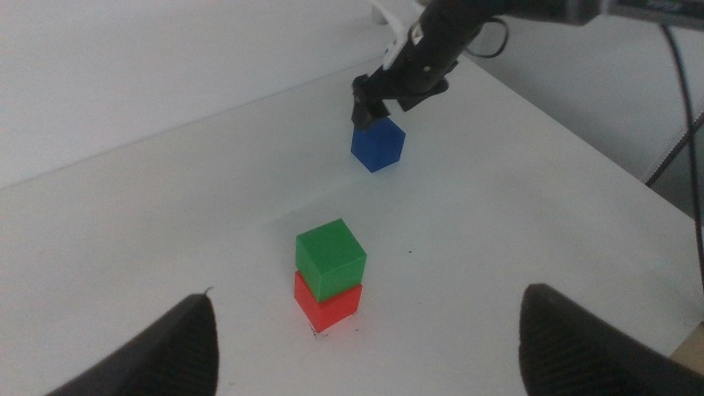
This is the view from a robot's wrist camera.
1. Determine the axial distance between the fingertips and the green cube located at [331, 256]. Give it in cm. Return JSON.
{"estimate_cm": 30.0}
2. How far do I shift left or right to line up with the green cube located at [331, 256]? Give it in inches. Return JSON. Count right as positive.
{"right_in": -0.9}
